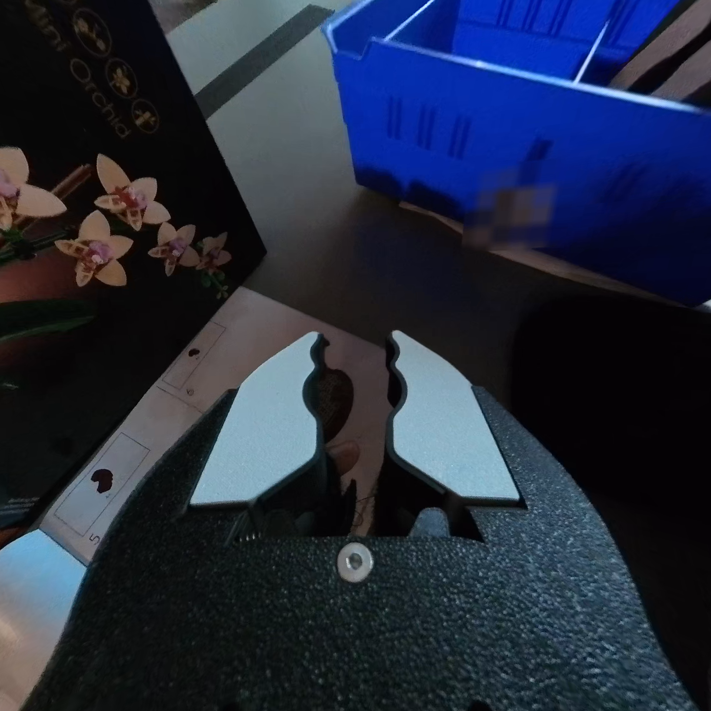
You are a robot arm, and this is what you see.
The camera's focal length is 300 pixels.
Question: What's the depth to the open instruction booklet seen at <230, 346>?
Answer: 221 mm.

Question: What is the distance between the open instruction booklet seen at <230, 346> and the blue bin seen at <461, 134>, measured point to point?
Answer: 207 mm.

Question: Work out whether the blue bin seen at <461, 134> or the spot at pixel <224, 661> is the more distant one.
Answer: The blue bin seen at <461, 134>.

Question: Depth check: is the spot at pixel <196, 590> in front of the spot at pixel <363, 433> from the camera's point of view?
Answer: Yes.

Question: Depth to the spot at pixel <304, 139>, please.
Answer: 309 mm.

